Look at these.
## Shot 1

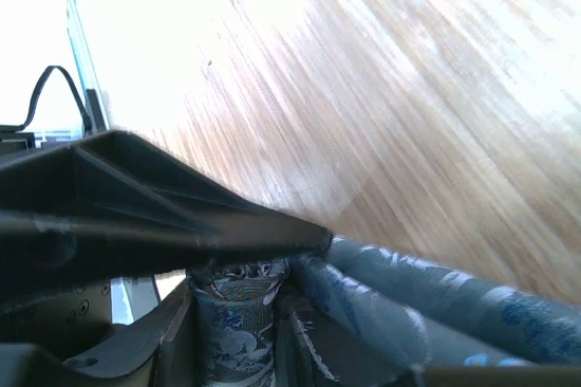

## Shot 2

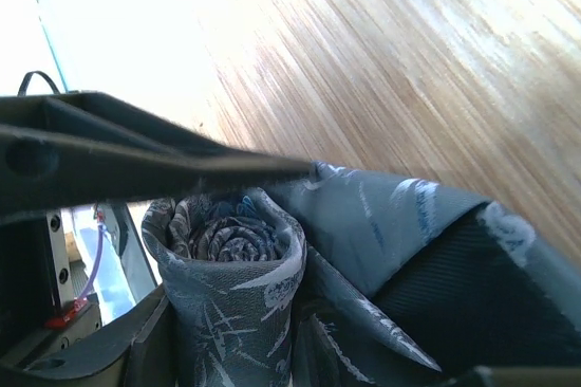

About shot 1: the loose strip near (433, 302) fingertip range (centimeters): 7.4
